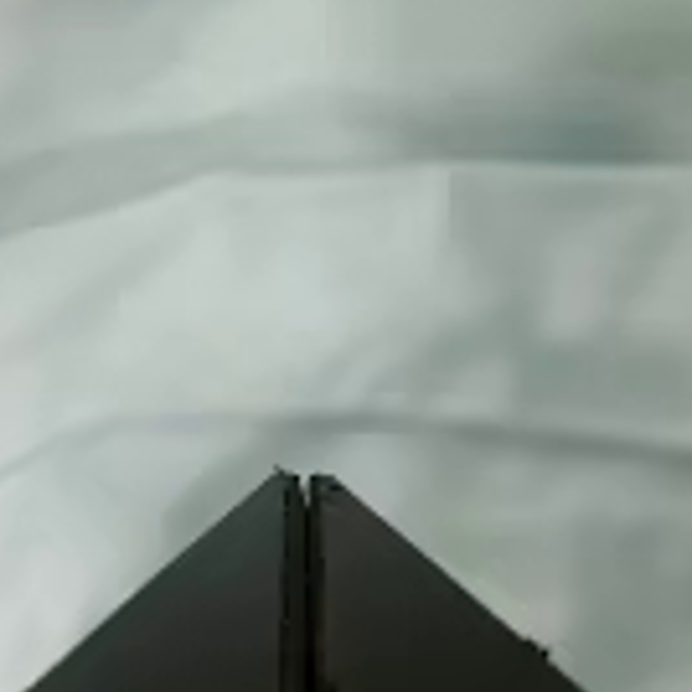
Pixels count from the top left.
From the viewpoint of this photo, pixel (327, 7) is 24 centimetres away.
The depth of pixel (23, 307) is 22 centimetres.
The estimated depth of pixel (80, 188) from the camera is 22 centimetres.
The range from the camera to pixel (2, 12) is 20 centimetres.
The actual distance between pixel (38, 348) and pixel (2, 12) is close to 6 centimetres.
